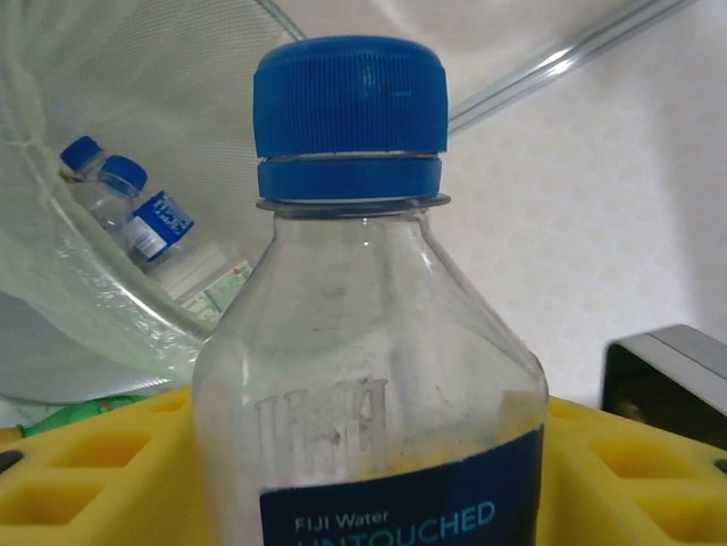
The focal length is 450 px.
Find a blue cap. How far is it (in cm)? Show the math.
Pixel: (76, 156)
Edges: (67, 164), (94, 141)
Size in the image = sqrt((94 - 67)^2 + (164 - 141)^2) = 35 px
Physical size ≈ 2.9 cm
Depth = focal length * physical size / size in the image = 450 * 2.9 / 35 = 37.3 cm
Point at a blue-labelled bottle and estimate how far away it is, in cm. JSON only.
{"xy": [369, 403], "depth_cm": 5.3}
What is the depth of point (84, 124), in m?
0.36
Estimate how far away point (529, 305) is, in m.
0.72
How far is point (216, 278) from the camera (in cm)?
36.0
